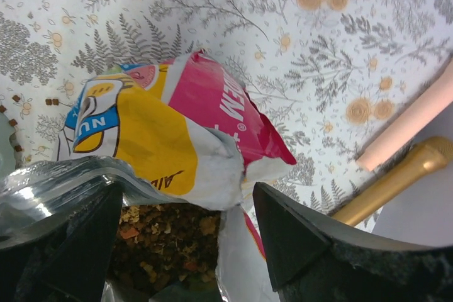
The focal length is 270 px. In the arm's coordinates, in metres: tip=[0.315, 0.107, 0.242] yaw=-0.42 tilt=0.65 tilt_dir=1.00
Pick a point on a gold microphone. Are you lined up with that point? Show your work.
Gold microphone: pixel (430, 156)
Spot straight below the gripper: (187, 187)
Gap right in the picture ≈ 0.383 m
Gap up in the picture ≈ -0.047 m (measured in the arm's xy plane; from this camera angle, the point appears above the landing spot)
Picture right, in the arm's axes = (cos(yaw), sin(yaw)) = (cos(-0.42), sin(-0.42)) = (0.913, -0.408)
Picture up, in the arm's axes = (-sin(yaw), cos(yaw)) = (0.408, 0.913)
Move = gap right × picture right + gap up × picture up = 0.383 × (0.913, -0.408) + (-0.047) × (0.408, 0.913) = (0.331, -0.199) m
Goal = tip + move = (0.315, 0.107) + (0.331, -0.199) = (0.646, -0.092) m
Distance to move = √(0.331² + (-0.199)²) = 0.386 m
Lined up (within 0.02 m)? 0.386 ≥ 0.02, so no
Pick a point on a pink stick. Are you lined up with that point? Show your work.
Pink stick: pixel (431, 103)
Spot straight below the gripper: (187, 187)
Gap right in the picture ≈ 0.376 m
Gap up in the picture ≈ 0.032 m
Picture right, in the arm's axes = (cos(yaw), sin(yaw)) = (cos(-0.42), sin(-0.42)) = (0.913, -0.408)
Picture up, in the arm's axes = (-sin(yaw), cos(yaw)) = (0.408, 0.913)
Move = gap right × picture right + gap up × picture up = 0.376 × (0.913, -0.408) + 0.032 × (0.408, 0.913) = (0.356, -0.124) m
Goal = tip + move = (0.315, 0.107) + (0.356, -0.124) = (0.671, -0.017) m
Distance to move = √(0.356² + (-0.124)²) = 0.377 m
Lined up (within 0.02 m)? 0.377 ≥ 0.02, so no
